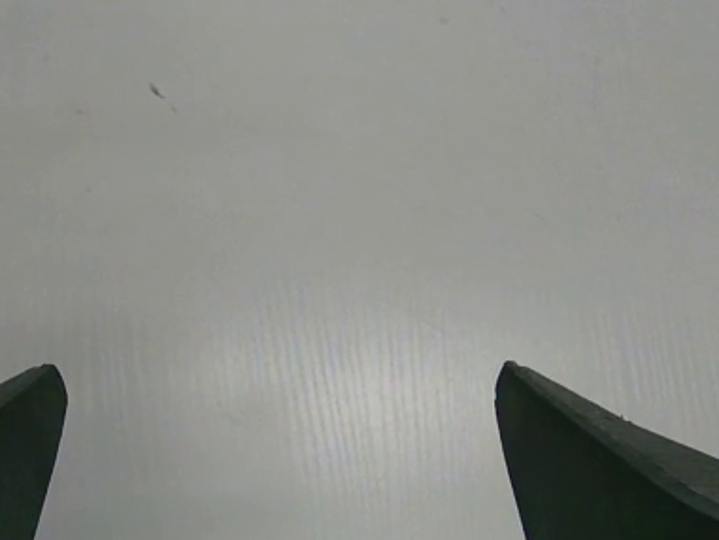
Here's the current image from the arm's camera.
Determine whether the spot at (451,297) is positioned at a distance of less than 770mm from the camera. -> Yes
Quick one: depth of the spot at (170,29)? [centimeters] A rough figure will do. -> 31cm.
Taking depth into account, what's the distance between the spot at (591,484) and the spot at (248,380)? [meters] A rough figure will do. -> About 0.20m apart.
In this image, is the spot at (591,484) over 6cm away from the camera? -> Yes
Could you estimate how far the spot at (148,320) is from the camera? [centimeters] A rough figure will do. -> Roughly 29cm from the viewpoint.
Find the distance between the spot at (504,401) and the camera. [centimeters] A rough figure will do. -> Somewhere near 15cm.
